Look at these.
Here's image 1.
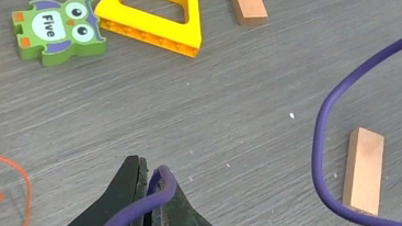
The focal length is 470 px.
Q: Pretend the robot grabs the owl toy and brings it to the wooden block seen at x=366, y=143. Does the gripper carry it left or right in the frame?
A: Right.
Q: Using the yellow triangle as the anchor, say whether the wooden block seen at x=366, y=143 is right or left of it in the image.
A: Right.
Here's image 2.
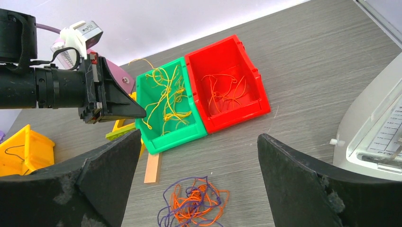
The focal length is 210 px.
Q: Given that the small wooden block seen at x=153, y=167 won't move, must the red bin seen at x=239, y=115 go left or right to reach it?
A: Left.
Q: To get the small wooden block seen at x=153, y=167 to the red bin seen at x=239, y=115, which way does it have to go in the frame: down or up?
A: Up.
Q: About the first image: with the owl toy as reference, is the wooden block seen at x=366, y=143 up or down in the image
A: Down.
